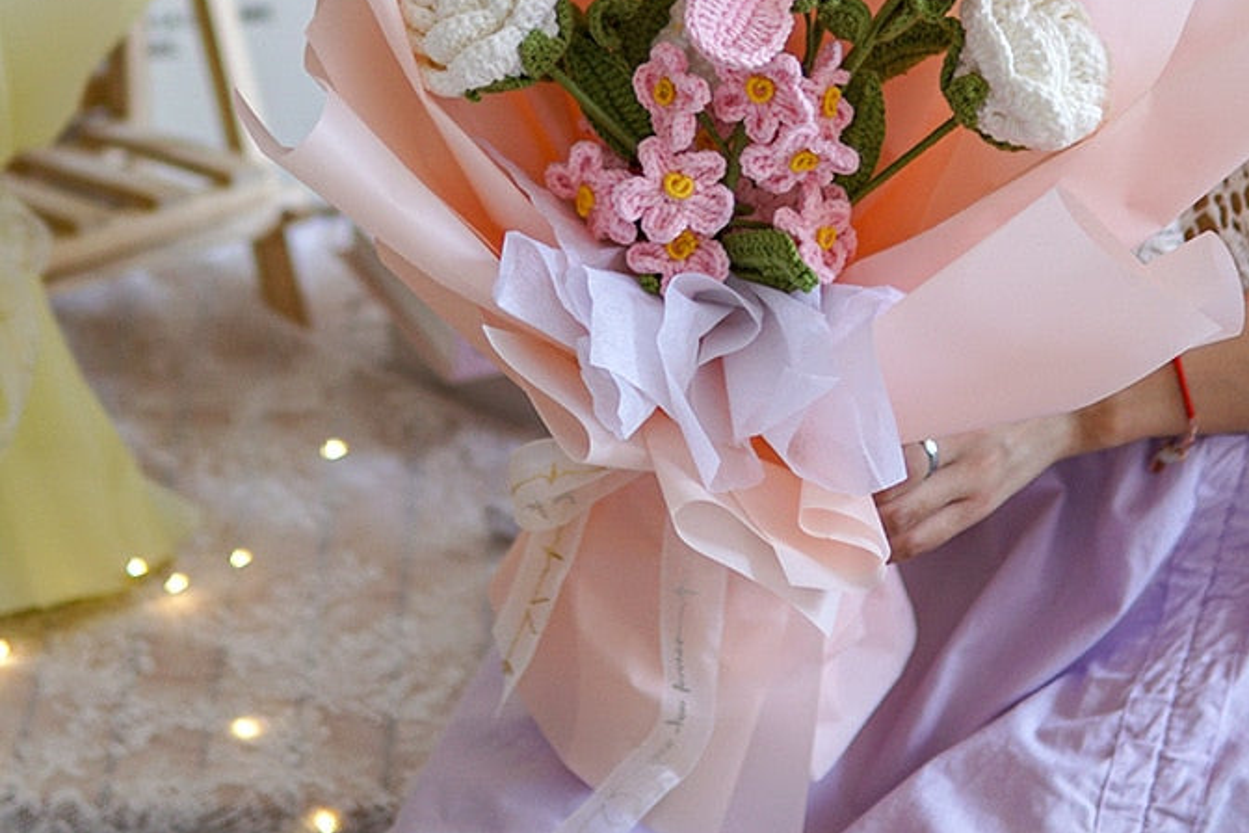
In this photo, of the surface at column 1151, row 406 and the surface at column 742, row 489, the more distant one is the surface at column 1151, row 406.
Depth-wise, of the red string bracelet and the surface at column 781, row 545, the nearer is the surface at column 781, row 545.
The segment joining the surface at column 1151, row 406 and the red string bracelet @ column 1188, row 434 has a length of 2.3 cm.
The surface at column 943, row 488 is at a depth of 113.3 cm.
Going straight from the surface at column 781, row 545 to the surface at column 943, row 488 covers 14.1 cm.
